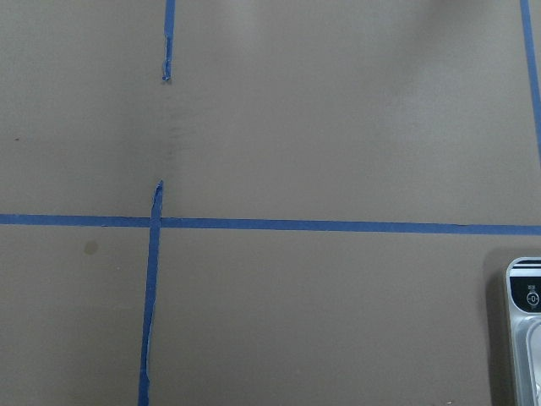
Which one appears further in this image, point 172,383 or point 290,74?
point 290,74

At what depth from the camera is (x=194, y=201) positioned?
39.0 centimetres

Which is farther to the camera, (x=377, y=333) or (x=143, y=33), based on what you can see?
(x=143, y=33)

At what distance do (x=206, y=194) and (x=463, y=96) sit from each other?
29.2cm

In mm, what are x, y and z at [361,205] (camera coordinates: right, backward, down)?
(91, -397, 0)

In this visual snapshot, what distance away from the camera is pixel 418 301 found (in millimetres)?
382

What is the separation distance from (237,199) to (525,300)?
0.945ft

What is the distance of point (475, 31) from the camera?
436 millimetres

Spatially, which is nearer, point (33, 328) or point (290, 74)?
point (33, 328)

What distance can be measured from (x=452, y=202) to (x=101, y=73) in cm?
38.7

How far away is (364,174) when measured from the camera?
0.40 m

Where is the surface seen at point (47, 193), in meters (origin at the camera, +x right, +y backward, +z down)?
(-0.219, -0.386, -0.012)

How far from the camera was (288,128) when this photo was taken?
0.41 m

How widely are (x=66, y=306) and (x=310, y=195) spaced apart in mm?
256

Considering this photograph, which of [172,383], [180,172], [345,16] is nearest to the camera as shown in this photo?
[172,383]

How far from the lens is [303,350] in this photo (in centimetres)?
37.0

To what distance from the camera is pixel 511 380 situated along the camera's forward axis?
0.37m

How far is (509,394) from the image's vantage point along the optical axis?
0.37m

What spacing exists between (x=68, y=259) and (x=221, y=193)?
0.16 meters

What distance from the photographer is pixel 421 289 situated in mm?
384

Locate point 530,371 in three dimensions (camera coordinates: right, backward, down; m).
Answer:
(0.226, -0.341, 0.145)

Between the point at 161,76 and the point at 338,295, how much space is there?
288mm

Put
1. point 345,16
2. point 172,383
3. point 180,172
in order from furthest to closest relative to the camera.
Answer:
point 345,16 → point 180,172 → point 172,383
